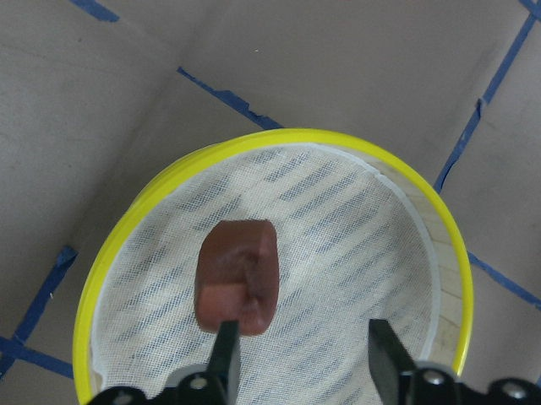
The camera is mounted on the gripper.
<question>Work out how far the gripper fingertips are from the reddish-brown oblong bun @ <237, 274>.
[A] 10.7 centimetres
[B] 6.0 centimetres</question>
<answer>[B]</answer>
